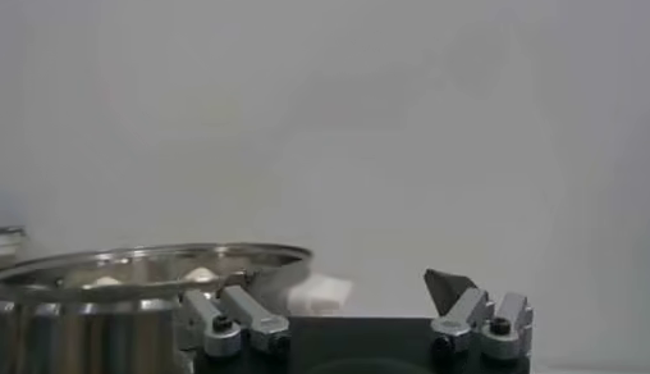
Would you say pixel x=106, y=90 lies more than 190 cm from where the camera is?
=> no
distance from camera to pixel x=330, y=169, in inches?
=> Roughly 28.2 in.
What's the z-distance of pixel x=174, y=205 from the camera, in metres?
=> Pixel x=174, y=205 sits about 0.803 m away.
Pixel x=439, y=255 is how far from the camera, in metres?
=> Roughly 0.674 m from the viewpoint.
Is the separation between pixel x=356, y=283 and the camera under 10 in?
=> no
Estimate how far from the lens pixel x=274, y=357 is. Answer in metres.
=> 0.144 m from the camera.
